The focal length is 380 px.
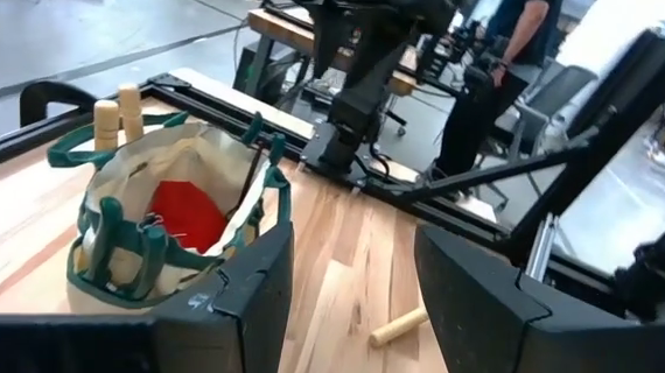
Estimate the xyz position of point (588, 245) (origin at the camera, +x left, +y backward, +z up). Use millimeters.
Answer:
(-1737, -2606, -400)

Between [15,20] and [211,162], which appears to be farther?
[15,20]

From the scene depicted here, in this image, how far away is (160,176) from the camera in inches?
14.81

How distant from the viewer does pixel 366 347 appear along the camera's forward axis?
1.408ft

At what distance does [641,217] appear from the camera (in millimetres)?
3412

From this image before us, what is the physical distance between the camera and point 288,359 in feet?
1.248

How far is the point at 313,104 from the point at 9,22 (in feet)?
7.030

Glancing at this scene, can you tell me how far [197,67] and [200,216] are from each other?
293.5 cm

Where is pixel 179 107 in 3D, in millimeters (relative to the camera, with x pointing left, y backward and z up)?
(287, -693, 147)

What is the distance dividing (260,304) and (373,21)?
33.5 centimetres

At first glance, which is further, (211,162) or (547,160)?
(547,160)

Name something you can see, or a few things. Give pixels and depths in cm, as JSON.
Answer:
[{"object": "red glove", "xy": [184, 215], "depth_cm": 38.0}]

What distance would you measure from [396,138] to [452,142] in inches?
47.68

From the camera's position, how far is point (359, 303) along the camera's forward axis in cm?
48.1

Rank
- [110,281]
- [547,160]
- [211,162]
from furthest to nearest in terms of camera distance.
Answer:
[547,160], [211,162], [110,281]

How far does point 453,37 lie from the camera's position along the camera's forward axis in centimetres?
281.3

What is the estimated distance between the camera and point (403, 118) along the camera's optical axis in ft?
12.623

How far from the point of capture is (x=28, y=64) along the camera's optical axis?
2.114 metres
